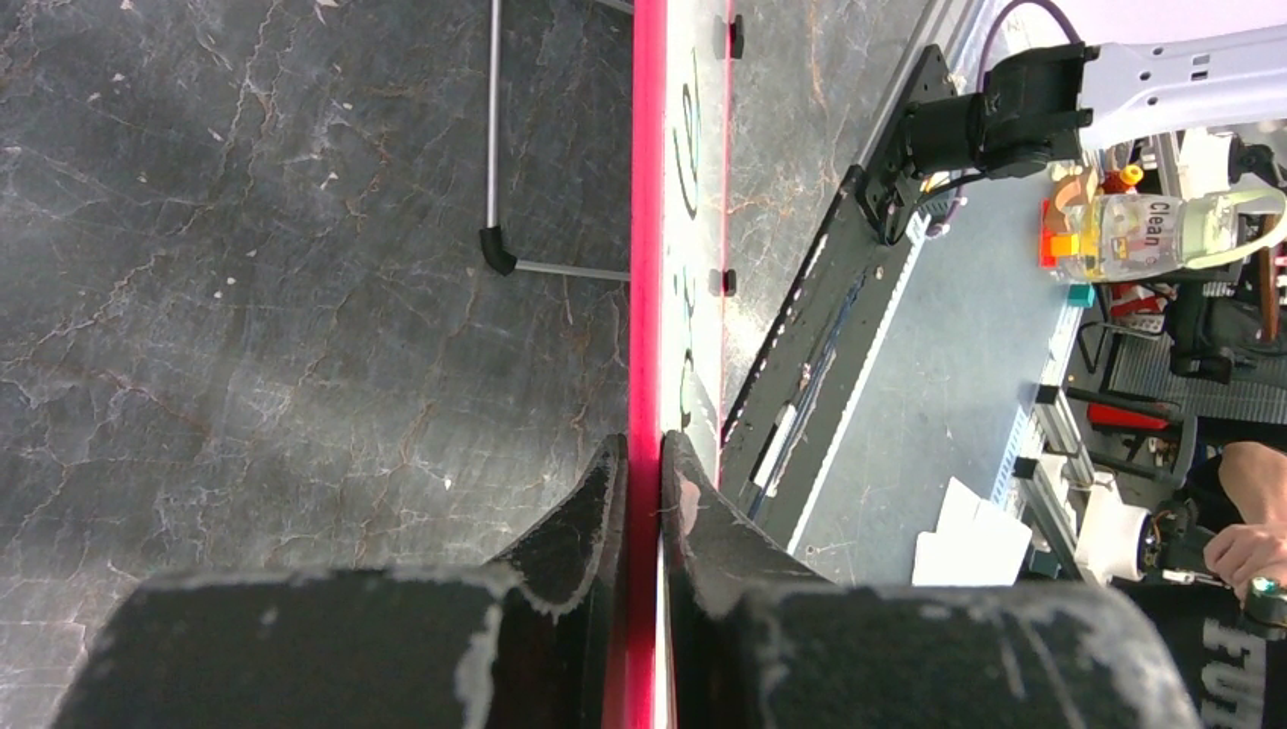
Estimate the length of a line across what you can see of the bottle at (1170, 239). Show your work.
Real size ≈ 9.5 cm
Edge pixels: (1169, 197), (1172, 271)
Size in pixels = √((1172 − 1169)² + (271 − 197)²) = 74 px
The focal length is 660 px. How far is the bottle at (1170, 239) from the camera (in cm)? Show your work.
Depth = focal length × real size ÷ size in pixels = 660 × 9.5 ÷ 74 = 84.7 cm
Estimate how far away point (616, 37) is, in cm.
37.6
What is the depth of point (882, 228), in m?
0.571
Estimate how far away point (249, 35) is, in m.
0.257
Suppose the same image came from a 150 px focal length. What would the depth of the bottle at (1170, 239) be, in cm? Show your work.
Depth = focal length × real size ÷ size in pixels = 150 × 9.5 ÷ 74 = 19.3 cm
